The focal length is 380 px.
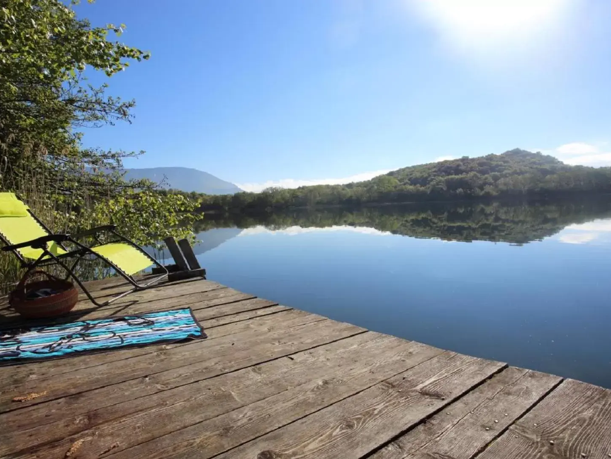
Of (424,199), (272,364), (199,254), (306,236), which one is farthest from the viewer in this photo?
(424,199)

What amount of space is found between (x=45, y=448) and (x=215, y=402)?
0.54 meters

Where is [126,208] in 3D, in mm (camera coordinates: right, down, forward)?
(-2822, -322, 5776)

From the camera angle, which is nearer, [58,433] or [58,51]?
[58,433]

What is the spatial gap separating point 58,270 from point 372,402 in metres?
4.12

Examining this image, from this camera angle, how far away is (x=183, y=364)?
1756mm

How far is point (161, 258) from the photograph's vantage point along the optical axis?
20.4 feet

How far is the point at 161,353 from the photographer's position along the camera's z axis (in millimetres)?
1884

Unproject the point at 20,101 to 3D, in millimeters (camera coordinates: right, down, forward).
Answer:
(-4798, -2142, 6044)

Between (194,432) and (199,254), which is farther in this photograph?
(199,254)

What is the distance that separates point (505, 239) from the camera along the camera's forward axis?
15443 mm

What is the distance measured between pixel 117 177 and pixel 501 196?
2007 inches

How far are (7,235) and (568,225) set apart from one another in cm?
2336

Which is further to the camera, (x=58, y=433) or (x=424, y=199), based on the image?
(x=424, y=199)

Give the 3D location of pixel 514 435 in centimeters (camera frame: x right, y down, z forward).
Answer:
(63, 62, 120)

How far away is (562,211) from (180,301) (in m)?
34.5

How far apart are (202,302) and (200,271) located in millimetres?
1121

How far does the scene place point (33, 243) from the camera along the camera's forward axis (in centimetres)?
242

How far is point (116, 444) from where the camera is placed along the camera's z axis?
44.5 inches

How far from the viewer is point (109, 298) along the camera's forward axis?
311cm

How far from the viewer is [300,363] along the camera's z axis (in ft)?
5.80

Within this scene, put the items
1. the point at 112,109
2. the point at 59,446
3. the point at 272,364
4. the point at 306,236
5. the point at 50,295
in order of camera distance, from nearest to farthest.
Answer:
the point at 59,446 → the point at 272,364 → the point at 50,295 → the point at 112,109 → the point at 306,236

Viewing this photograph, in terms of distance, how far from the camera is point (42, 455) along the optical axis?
107cm
